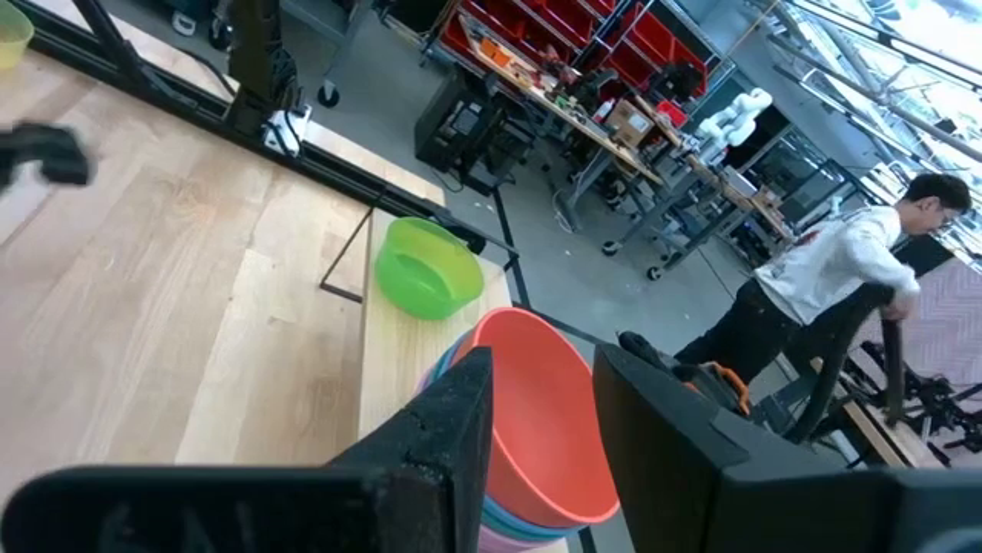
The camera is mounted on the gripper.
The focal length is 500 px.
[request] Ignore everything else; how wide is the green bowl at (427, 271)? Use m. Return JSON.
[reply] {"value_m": 0.106}
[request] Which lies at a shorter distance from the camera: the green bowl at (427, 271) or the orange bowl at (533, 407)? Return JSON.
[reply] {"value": "orange bowl"}
